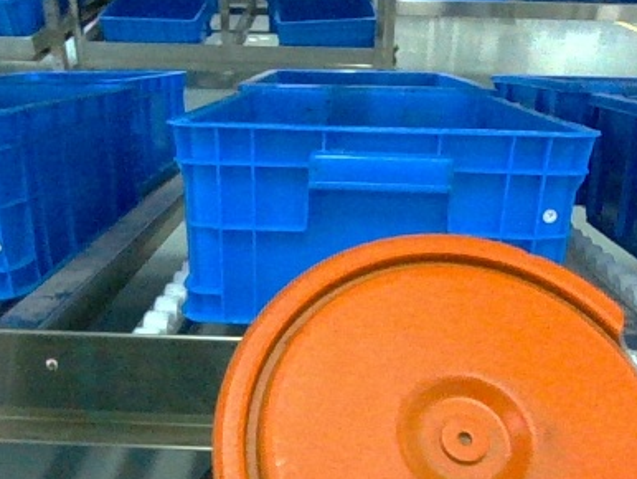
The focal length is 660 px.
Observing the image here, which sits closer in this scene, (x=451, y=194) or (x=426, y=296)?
(x=426, y=296)

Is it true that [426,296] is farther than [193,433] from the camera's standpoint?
No

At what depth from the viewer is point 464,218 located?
1.659 feet

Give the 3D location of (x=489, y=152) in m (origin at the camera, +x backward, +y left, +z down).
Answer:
(-0.489, -0.123, -0.061)

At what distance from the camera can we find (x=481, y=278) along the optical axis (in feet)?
0.224

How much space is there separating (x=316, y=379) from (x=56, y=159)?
0.651m

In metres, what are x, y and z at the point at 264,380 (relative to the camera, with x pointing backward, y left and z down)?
(-0.065, 0.005, 0.014)

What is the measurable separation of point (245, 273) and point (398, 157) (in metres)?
0.148

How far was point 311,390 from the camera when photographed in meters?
0.065

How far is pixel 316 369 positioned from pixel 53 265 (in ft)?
2.074

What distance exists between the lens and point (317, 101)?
0.904m

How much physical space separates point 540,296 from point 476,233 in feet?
1.481

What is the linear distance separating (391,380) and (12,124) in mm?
567

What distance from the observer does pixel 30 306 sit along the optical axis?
528mm

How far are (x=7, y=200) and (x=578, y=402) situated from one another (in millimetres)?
580

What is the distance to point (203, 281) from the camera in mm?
532

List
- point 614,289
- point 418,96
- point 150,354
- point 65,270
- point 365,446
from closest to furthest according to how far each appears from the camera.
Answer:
1. point 365,446
2. point 150,354
3. point 65,270
4. point 614,289
5. point 418,96

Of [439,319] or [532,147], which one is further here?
[532,147]

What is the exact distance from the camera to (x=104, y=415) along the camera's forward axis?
507mm

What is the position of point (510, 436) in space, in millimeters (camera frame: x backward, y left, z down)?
(-63, -19, 19)

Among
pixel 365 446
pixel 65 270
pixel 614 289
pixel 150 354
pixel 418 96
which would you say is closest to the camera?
pixel 365 446

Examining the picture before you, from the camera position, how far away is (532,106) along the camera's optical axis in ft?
3.435

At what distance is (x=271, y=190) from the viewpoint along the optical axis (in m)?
0.500
